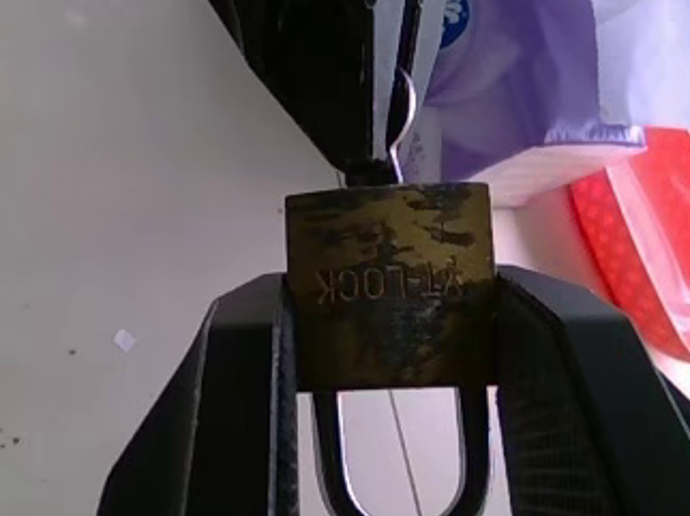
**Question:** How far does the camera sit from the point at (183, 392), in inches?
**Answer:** I'd estimate 2.8 inches.

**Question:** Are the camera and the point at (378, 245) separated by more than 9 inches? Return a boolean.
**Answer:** False

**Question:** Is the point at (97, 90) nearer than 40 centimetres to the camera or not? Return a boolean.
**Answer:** True

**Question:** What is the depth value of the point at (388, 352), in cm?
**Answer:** Looks like 9.6 centimetres.

